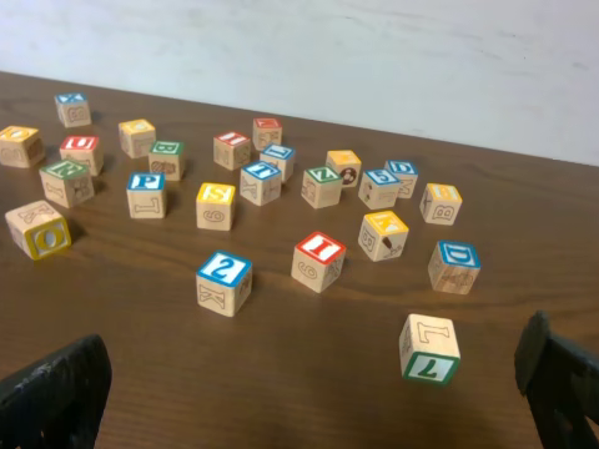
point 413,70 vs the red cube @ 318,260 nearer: red cube @ 318,260
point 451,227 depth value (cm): 41
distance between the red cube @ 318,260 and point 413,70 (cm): 36
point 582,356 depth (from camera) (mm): 75
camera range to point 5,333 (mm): 258
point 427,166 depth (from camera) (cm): 52
